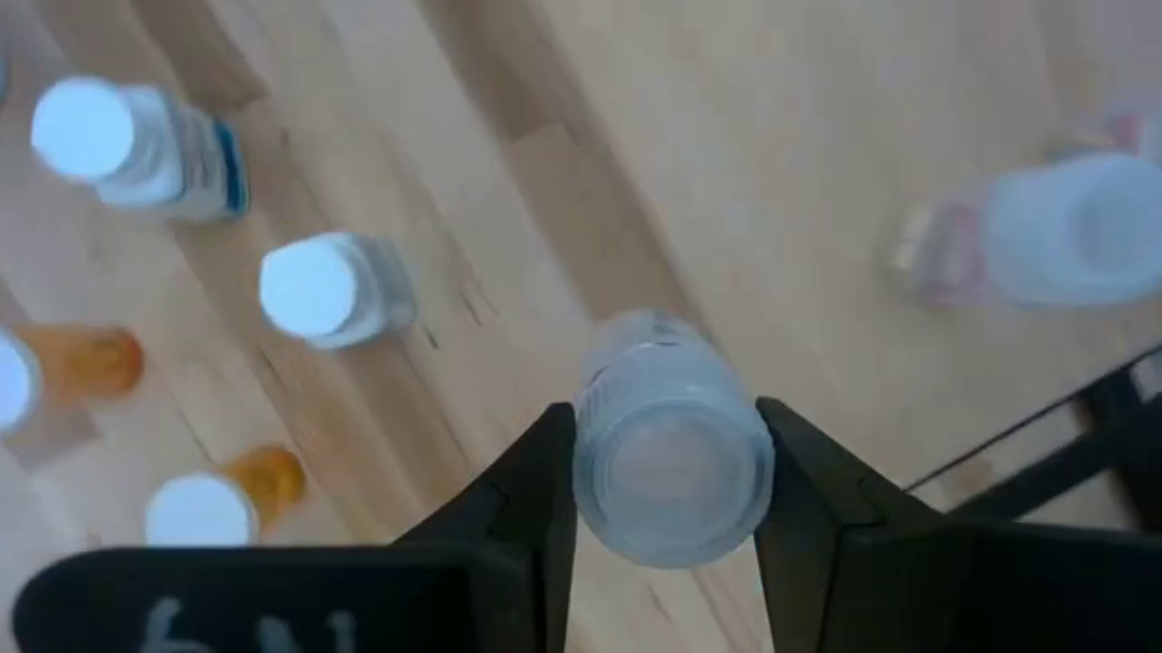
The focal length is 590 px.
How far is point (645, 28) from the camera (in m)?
0.174
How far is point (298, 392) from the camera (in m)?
0.322
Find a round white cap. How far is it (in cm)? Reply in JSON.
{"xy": [82, 118], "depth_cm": 22.9}
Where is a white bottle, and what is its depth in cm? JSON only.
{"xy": [122, 138], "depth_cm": 22.9}
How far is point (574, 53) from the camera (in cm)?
17.3
